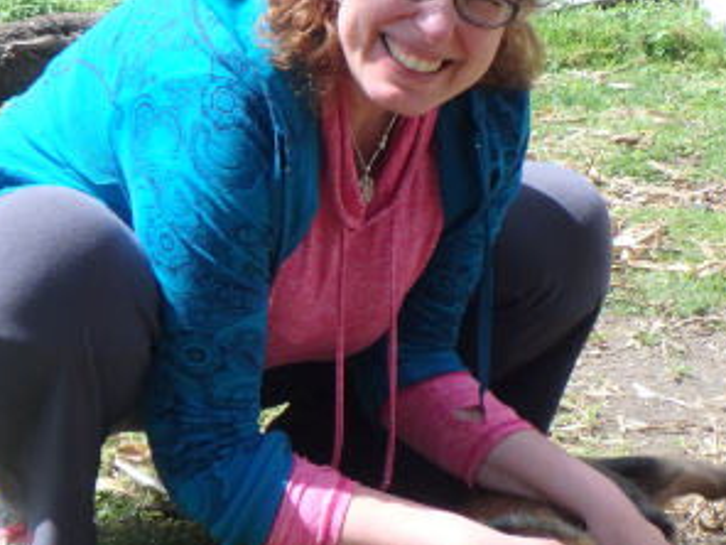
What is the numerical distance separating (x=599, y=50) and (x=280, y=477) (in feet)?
22.7

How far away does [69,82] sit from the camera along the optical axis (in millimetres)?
2788

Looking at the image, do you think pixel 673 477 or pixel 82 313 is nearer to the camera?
pixel 82 313

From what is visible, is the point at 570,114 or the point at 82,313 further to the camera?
the point at 570,114

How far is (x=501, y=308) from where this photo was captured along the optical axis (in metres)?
3.17

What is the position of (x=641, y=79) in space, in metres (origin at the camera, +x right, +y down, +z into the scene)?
(1.65, -1.14, 8.34)

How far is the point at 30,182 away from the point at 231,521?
2.55 ft

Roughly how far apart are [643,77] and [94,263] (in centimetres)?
641

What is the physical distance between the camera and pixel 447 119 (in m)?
2.85

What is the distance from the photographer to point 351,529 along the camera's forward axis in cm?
251

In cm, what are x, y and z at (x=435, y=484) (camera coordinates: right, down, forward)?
(16, 46, 309)

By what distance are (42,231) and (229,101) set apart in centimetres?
40

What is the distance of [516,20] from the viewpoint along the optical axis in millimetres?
2696

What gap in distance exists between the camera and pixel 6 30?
736cm

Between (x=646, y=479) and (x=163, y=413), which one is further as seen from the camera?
(x=646, y=479)

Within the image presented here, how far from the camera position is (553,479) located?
9.32 feet

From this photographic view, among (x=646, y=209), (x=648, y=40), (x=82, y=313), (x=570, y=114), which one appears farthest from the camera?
(x=648, y=40)

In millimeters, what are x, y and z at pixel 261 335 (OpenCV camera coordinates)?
(-181, 111, 2546)

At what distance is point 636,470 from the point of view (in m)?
3.24

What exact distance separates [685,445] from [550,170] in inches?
39.9

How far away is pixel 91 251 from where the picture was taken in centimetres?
246

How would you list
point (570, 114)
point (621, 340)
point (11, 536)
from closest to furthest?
1. point (11, 536)
2. point (621, 340)
3. point (570, 114)

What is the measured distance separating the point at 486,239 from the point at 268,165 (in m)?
0.60
